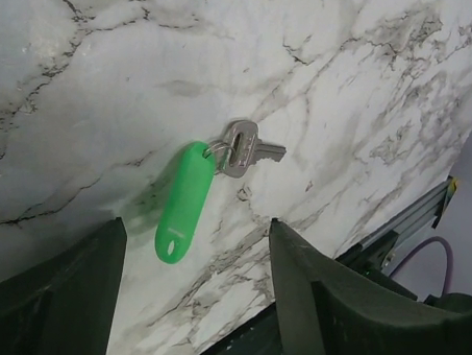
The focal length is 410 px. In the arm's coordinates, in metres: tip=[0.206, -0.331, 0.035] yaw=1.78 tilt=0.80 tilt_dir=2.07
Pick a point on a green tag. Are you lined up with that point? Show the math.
Green tag: pixel (191, 187)
Spot straight below the gripper: (178, 217)
Gap right in the image ≈ 0.010 m
Gap up in the image ≈ 0.007 m
Image right, in the arm's axes = (cos(yaw), sin(yaw)) = (cos(1.78), sin(1.78)) = (-0.208, 0.978)
Image up, in the arm's axes = (-sin(yaw), cos(yaw)) = (-0.978, -0.208)
Move = gap right * image right + gap up * image up = 0.010 * (-0.208, 0.978) + 0.007 * (-0.978, -0.208) = (-0.009, 0.008) m
Goal = tip + move = (0.206, -0.331) + (-0.009, 0.008) = (0.197, -0.323) m
Distance to move = sqrt((-0.009)^2 + 0.008^2) = 0.012 m
Lined up (within 0.02 m)? 0.012 < 0.02, so yes
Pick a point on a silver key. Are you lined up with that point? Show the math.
Silver key: pixel (248, 148)
Spot straight below the gripper: (178, 217)
Gap right in the image ≈ 0.048 m
Gap up in the image ≈ 0.004 m
Image right, in the arm's axes = (cos(yaw), sin(yaw)) = (cos(1.78), sin(1.78)) = (-0.208, 0.978)
Image up, in the arm's axes = (-sin(yaw), cos(yaw)) = (-0.978, -0.208)
Move = gap right * image right + gap up * image up = 0.048 * (-0.208, 0.978) + 0.004 * (-0.978, -0.208) = (-0.014, 0.046) m
Goal = tip + move = (0.206, -0.331) + (-0.014, 0.046) = (0.192, -0.285) m
Distance to move = sqrt((-0.014)^2 + 0.046^2) = 0.048 m
Lined up (within 0.02 m)? 0.048 >= 0.02, so no
